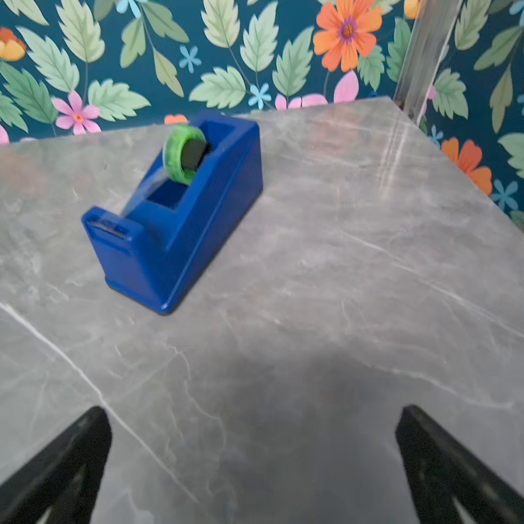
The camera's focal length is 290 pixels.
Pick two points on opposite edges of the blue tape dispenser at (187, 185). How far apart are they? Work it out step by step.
Physical size: about 16.1 cm
Edge pixels: (109, 287), (239, 119)
Size in the image = sqrt((239 - 109)^2 + (287 - 119)^2) = 212 px
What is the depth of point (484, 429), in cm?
15.6
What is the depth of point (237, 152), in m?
0.231
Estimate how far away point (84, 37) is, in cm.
34.4
